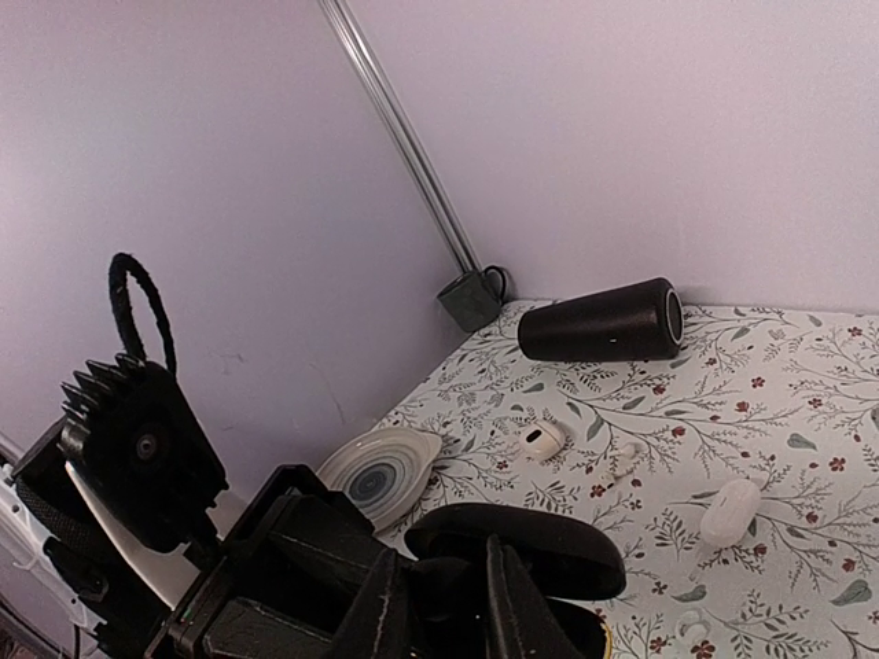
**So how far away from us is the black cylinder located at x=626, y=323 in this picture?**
515mm, roughly.

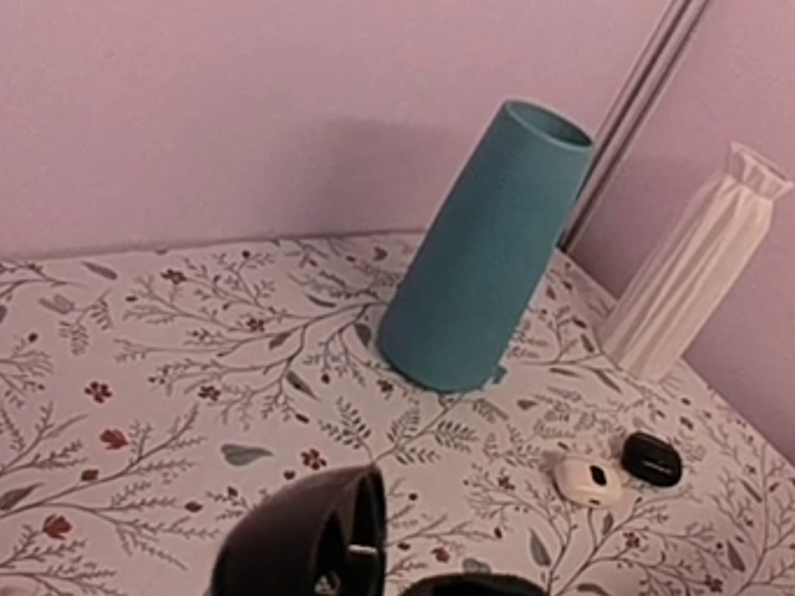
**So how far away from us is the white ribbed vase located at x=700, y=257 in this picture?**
691mm, roughly.

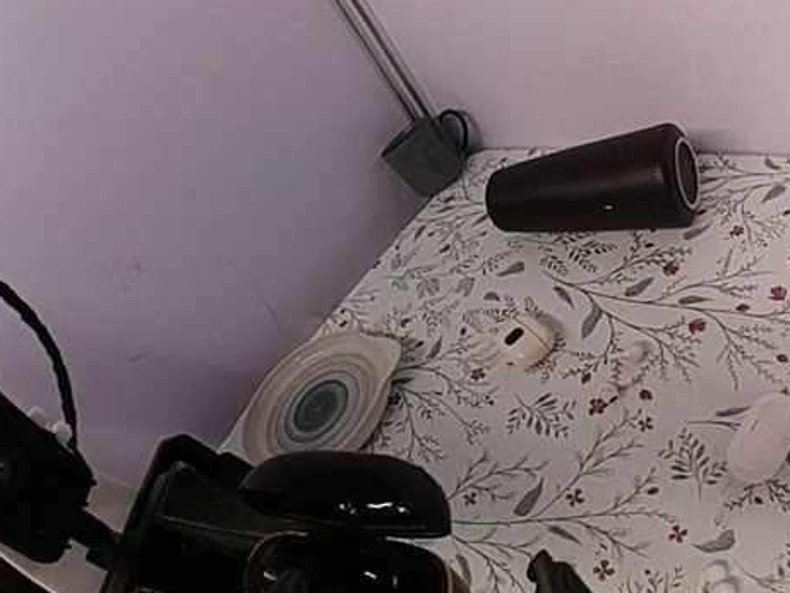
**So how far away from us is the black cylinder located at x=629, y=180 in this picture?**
490mm, roughly.

